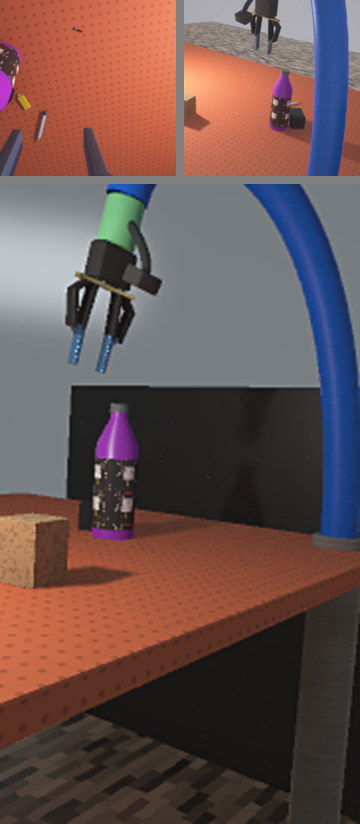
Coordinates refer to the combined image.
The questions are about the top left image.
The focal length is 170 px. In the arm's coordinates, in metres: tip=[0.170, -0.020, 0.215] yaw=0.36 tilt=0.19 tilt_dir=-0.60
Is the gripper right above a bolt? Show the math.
Bolt: at (78, 30)
Spot straight below the gripper: (45, 47)
Offset right in the picture ≈ 0.070 m
Offset up in the picture ≈ 0.033 m
Picture right, in the arm's axes = (cos(yaw), sin(yaw)) = (cos(0.36), sin(0.36)) = (0.936, 0.352)
Picture up, in the arm's axes = (-sin(yaw), cos(yaw)) = (-0.352, 0.936)
Move = offset right * picture right + offset up * picture up = 0.070 * (0.936, 0.352) + 0.033 * (-0.352, 0.936) = (0.054, 0.056) m
New position = tip + move = (0.170, -0.020) + (0.054, 0.056) = (0.224, 0.036) m
Distance to move = sqrt(0.054^2 + 0.056^2) = 0.078 m
Lined up (within 0.02 m)? 0.078 >= 0.02, so no
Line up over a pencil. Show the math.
Pencil: at (41, 125)
Spot straight below the gripper: (45, 47)
Offset right in the picture ≈ -0.023 m
Offset up in the picture ≈ -0.198 m
Picture right, in the arm's axes = (cos(yaw), sin(yaw)) = (cos(0.36), sin(0.36)) = (0.936, 0.352)
Picture up, in the arm's axes = (-sin(yaw), cos(yaw)) = (-0.352, 0.936)
Move = offset right * picture right + offset up * picture up = -0.023 * (0.936, 0.352) + (-0.198) * (-0.352, 0.936) = (0.048, -0.193) m
New position = tip + move = (0.170, -0.020) + (0.048, -0.193) = (0.218, -0.213) m
Distance to move = sqrt(0.048^2 + (-0.193)^2) = 0.199 m
Lined up before moving (within 0.02 m)? 0.199 >= 0.02, so no
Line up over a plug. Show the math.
Plug: at (23, 101)
Spot straight below the gripper: (45, 47)
Offset right in the picture ≈ -0.059 m
Offset up in the picture ≈ -0.126 m
Picture right, in the arm's axes = (cos(yaw), sin(yaw)) = (cos(0.36), sin(0.36)) = (0.936, 0.352)
Picture up, in the arm's axes = (-sin(yaw), cos(yaw)) = (-0.352, 0.936)
Move = offset right * picture right + offset up * picture up = -0.059 * (0.936, 0.352) + (-0.126) * (-0.352, 0.936) = (-0.011, -0.139) m
New position = tip + move = (0.170, -0.020) + (-0.011, -0.139) = (0.159, -0.159) m
Distance to move = sqrt((-0.011)^2 + (-0.139)^2) = 0.139 m
Lined up before moving (within 0.02 m)? 0.139 >= 0.02, so no
